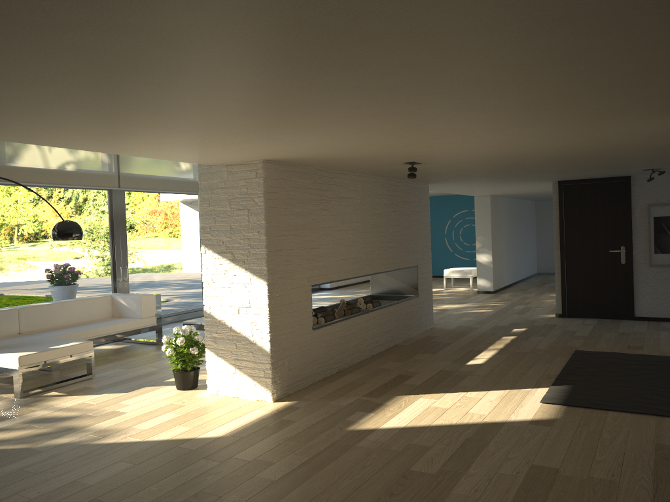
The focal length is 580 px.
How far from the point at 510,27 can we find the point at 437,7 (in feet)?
1.01

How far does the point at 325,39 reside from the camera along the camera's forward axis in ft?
5.87

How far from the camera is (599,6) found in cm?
160

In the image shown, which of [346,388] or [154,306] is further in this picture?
[154,306]

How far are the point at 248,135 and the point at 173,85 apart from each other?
1.22m

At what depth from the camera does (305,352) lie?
16.7ft

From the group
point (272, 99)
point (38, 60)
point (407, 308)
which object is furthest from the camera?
point (407, 308)

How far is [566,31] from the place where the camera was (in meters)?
1.80

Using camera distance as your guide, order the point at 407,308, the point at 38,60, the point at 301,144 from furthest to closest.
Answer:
1. the point at 407,308
2. the point at 301,144
3. the point at 38,60

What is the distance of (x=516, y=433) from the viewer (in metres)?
3.77

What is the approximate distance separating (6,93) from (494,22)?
73.0 inches

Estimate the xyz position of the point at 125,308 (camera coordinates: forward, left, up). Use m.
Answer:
(7.26, 2.61, -0.81)

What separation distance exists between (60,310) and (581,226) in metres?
6.87

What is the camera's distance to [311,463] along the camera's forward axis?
3.41 meters

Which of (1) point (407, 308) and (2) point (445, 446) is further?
(1) point (407, 308)

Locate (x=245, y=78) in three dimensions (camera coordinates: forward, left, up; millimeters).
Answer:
(2206, 340, 627)

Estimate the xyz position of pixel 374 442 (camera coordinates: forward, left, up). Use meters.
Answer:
(3.70, -0.25, -1.27)

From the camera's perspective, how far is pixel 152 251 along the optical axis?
893cm

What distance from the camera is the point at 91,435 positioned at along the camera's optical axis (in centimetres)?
406

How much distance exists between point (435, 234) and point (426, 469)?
41.5 ft

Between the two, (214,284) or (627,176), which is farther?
(627,176)

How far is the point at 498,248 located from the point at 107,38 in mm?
10954

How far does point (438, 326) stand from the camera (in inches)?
313
